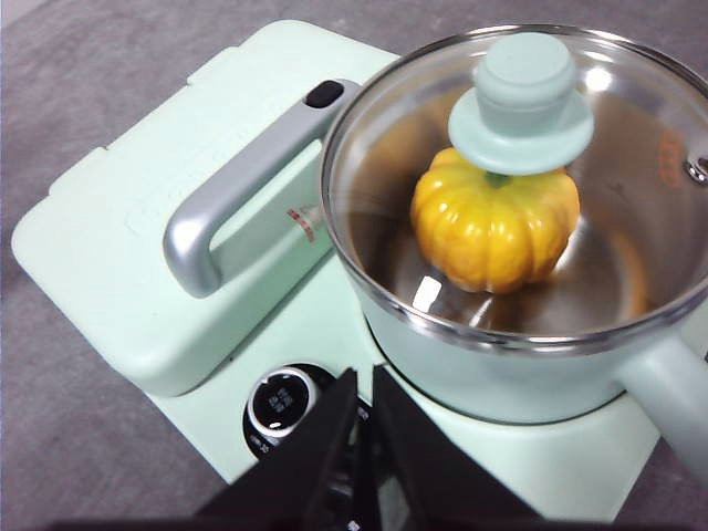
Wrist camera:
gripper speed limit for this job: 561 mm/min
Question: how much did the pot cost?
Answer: i can't tell the price of the pot from a photo.

Question: How far off is the lid near (x=620, y=145) from the surface at (x=475, y=17)? (Unit: inches) Digits only.
Answer: 13.6

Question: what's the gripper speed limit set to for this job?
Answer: the gripper speed limit is 561 mm/min.

Question: Which one is closer up, the surface at (x=635, y=379) or the surface at (x=559, y=481)?
Answer: surface at (x=635, y=379)

Question: Relative to the spot near (x=476, y=371), how far back does the lid near (x=620, y=145) sit? (Unit: inches) Digits only.
Answer: 1.2

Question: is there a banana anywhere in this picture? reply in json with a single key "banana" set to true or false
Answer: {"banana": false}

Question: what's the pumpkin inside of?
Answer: the pumpkin is inside the pot with the see-through lid.

